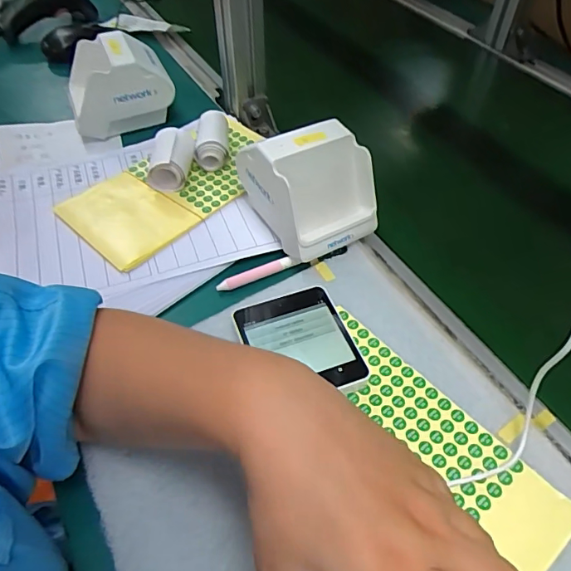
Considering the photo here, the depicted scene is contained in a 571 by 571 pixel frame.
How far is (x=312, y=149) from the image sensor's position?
41.8 centimetres

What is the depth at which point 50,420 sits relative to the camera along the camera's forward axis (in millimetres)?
263

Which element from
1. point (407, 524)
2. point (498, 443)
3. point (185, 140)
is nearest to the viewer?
point (407, 524)

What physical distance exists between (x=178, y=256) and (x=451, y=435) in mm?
278

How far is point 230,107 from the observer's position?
602 mm

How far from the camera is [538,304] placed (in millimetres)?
545

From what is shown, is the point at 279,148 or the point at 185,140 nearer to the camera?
the point at 279,148

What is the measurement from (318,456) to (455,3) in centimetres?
95.2

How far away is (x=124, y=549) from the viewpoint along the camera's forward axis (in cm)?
29.9

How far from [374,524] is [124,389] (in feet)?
0.500

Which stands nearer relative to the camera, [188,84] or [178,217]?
[178,217]

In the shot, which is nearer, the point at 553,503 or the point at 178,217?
the point at 553,503

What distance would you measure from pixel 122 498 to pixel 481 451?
0.250 m

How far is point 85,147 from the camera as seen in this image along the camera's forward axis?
1.851 ft

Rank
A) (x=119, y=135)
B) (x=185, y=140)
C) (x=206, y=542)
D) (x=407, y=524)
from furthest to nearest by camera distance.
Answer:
(x=119, y=135) > (x=185, y=140) > (x=206, y=542) > (x=407, y=524)

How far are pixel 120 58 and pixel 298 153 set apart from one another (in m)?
0.265

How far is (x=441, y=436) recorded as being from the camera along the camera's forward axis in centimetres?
34.5

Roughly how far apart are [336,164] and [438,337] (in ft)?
0.581

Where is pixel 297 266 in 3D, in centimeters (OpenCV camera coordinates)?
(1.1, -1.8, 44.9)

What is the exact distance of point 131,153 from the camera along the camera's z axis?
543mm

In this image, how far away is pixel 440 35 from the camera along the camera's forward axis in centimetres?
82.2

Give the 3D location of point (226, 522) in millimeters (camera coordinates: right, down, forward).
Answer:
(-39, 155, 311)

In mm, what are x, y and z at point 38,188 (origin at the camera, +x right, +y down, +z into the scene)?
(-261, -102, 504)
